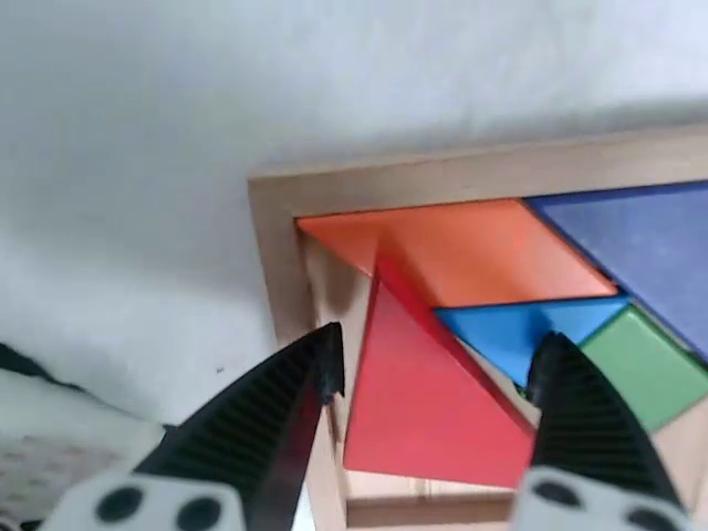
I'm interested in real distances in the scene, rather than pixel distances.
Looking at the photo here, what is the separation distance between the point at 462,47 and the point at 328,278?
0.217ft

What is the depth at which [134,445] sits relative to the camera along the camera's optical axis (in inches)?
5.82

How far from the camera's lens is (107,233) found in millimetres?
131

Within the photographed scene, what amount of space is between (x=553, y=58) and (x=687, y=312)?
7.4cm

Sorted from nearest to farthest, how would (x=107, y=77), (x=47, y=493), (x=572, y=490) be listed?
1. (x=572, y=490)
2. (x=107, y=77)
3. (x=47, y=493)

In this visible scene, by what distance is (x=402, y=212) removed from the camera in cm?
12.1

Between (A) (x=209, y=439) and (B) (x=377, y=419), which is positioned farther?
(B) (x=377, y=419)

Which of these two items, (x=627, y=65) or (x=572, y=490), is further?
(x=627, y=65)

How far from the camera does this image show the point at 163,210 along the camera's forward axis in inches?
5.05

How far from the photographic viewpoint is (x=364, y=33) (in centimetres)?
11.2

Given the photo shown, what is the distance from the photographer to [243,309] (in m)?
0.140

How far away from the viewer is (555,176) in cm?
11.6

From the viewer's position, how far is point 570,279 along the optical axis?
0.129m

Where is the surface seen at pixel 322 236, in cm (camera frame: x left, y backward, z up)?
(0.6, -12.4, 0.5)

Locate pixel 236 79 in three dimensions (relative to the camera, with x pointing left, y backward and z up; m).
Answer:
(0.025, -0.113, 0.040)

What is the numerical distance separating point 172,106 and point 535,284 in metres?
0.099

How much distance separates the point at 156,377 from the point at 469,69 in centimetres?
12.0

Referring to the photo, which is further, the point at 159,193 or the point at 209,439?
the point at 159,193

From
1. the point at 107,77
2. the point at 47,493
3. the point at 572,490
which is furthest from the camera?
the point at 47,493

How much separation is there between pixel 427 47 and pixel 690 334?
101mm

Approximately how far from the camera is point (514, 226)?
4.81 inches

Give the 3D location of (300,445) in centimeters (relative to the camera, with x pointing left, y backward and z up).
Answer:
(1.0, -10.2, -3.8)
